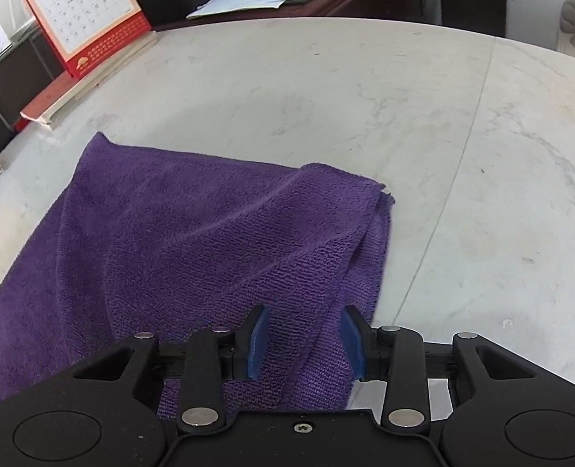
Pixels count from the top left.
the surface at (422, 149)–the surface at (469, 22) distance (m):
1.460
the surface at (469, 22) depth beyond the surface at (422, 149) (m):
0.944
the surface at (240, 90) distance to camera (m):
0.339
